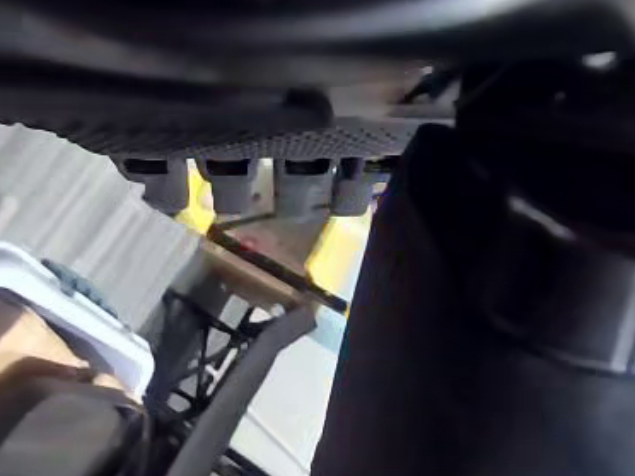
Query: Note to self: check how much farther the surface at (x=413, y=125) is from the camera than the surface at (x=468, y=338). Use mm.
Result: 22 millimeters
Query: Note to self: check how much farther the surface at (x=5, y=429) is from the camera than the surface at (x=444, y=302). Use mm.
Result: 341 millimeters
Query: what is distance of the surface at (x=277, y=81) to the camera
Use mm.
Result: 55 millimeters
